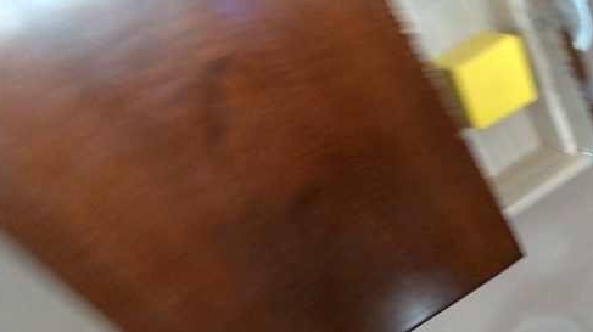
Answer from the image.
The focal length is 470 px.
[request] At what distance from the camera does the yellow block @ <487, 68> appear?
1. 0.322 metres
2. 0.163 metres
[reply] 1.
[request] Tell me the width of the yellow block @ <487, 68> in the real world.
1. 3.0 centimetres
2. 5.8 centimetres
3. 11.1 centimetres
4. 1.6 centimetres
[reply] 2.
